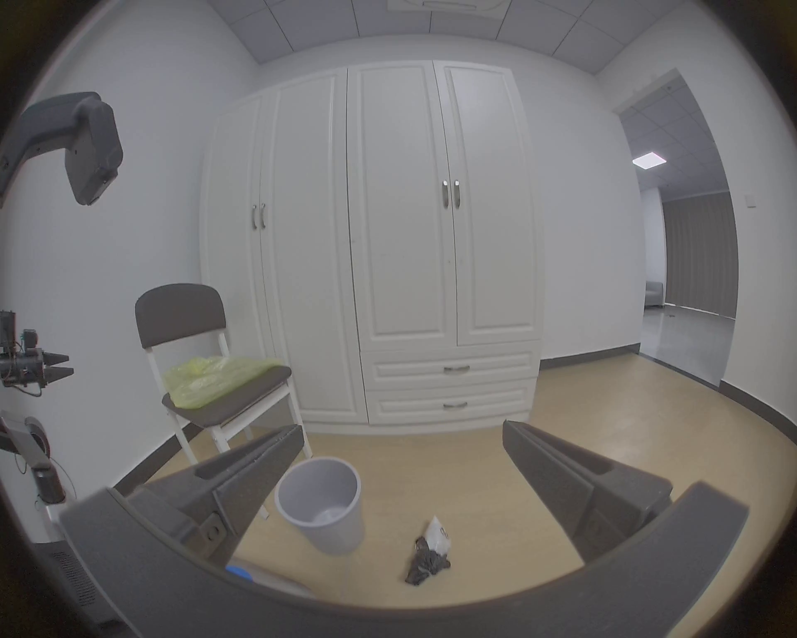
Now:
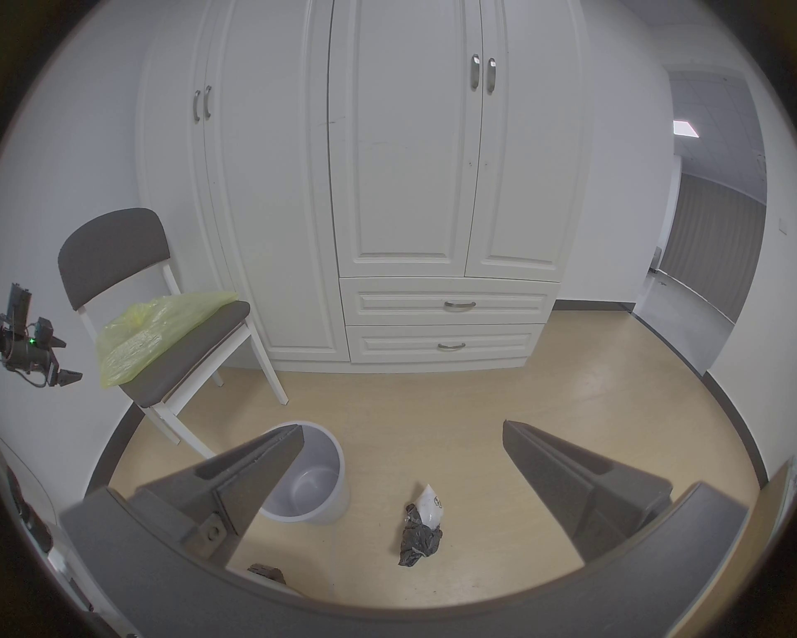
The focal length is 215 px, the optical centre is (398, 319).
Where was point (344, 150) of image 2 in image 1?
[362, 260]
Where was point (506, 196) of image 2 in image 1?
[480, 280]
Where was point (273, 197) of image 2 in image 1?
[312, 291]
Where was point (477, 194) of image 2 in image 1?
[458, 282]
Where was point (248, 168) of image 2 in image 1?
[294, 269]
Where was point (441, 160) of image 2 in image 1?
[428, 262]
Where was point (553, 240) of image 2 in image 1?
[526, 306]
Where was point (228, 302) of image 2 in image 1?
[275, 365]
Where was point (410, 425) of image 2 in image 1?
[421, 475]
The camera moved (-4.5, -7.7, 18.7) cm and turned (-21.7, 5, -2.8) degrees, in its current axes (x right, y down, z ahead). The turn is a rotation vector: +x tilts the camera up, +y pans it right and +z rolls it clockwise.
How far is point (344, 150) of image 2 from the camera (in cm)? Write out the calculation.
Same point in image 1: (362, 260)
Lens distortion: too large to triangulate
Depth by eye ≈ 45.7 cm
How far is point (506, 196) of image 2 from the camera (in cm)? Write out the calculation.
Same point in image 1: (480, 280)
Lens distortion: too large to triangulate
Depth by eye ≈ 53.2 cm
